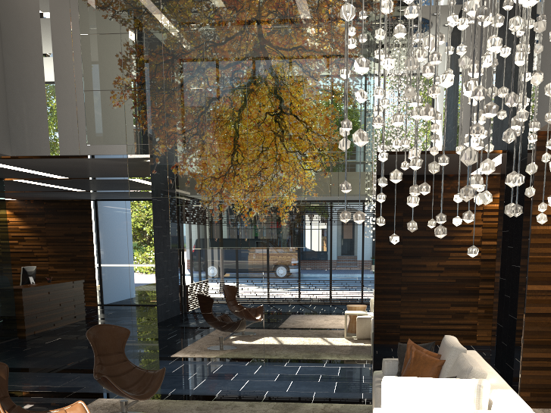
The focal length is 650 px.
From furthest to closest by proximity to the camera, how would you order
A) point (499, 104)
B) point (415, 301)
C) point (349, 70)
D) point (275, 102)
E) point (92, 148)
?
point (415, 301)
point (92, 148)
point (499, 104)
point (275, 102)
point (349, 70)

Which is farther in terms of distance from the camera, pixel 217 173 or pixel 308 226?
pixel 308 226

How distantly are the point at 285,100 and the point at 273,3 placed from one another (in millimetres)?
957

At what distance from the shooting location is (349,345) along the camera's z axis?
8.16m

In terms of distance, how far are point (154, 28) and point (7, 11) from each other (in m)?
2.35

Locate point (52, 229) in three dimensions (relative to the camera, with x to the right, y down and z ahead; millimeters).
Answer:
(-5908, 645, 18047)

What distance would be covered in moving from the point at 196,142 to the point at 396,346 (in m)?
5.14

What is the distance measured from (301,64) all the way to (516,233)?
2.93m

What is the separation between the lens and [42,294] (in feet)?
42.5

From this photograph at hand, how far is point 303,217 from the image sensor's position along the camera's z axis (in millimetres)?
8312

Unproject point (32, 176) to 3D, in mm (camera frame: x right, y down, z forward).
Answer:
(-4044, -449, 11563)

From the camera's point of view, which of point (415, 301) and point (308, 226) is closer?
point (308, 226)

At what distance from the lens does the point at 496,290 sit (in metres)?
8.07

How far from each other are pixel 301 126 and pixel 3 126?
3.87m

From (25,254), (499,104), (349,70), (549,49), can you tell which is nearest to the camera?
(349,70)

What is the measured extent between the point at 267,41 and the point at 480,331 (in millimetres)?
6043

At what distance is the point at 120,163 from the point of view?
31.5 ft

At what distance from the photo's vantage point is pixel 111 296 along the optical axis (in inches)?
713

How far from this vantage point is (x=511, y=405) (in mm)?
4072

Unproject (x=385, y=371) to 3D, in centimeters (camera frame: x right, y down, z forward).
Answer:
(109, 160, 629)

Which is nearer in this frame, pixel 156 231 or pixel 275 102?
pixel 275 102

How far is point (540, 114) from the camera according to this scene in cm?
656

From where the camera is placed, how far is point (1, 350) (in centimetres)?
1059
